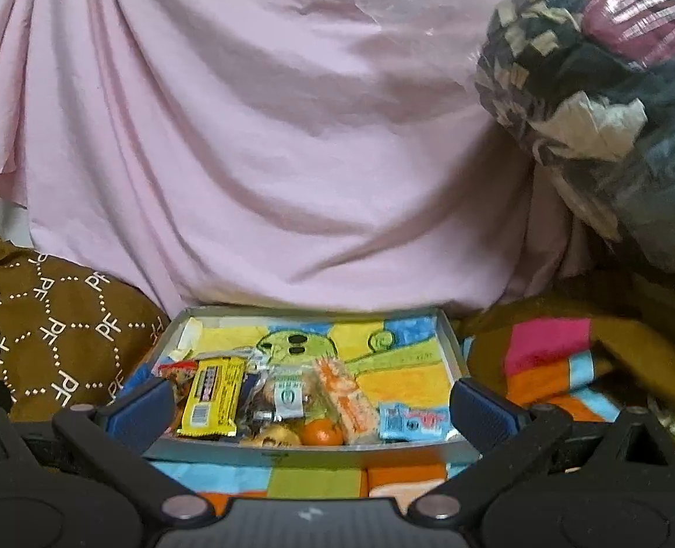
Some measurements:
- foreground pick, pixel (395, 351) vs pixel (13, 364): pixel (13, 364)
- shallow grey box in view: yep
- the orange ball camera distance (centimeters): 35.7
- d(the small blue packet near (411, 423), pixel (515, 155)) (centimeters): 41.3
